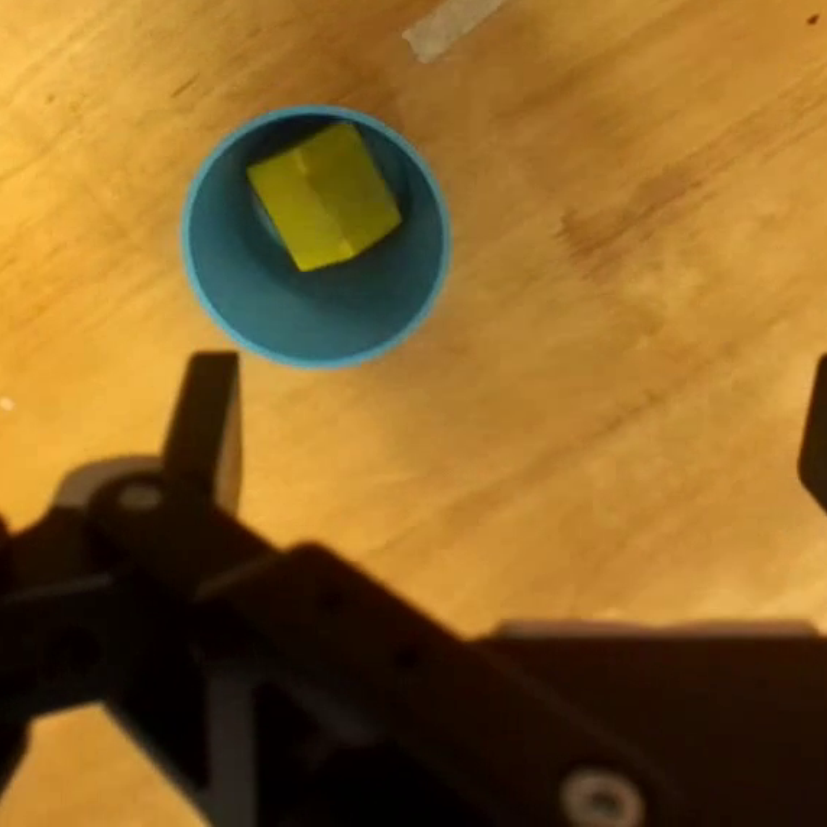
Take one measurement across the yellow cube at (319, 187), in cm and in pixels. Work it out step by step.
True size ~ 4.3 cm
Edge pixels: (296, 144), (356, 256)
Size in the image = sqrt((356 - 296)**2 + (256 - 144)**2) = 127 px
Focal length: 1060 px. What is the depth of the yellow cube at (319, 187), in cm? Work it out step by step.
Distance from the camera = focal length * true size / size in the image = 1060 * 4.3 / 127 = 35.9 cm
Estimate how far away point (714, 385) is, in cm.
42.1
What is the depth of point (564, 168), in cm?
39.7
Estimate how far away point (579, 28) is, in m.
0.382
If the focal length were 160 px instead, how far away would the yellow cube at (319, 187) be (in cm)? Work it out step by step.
Distance from the camera = focal length * true size / size in the image = 160 * 4.3 / 127 = 5.4 cm
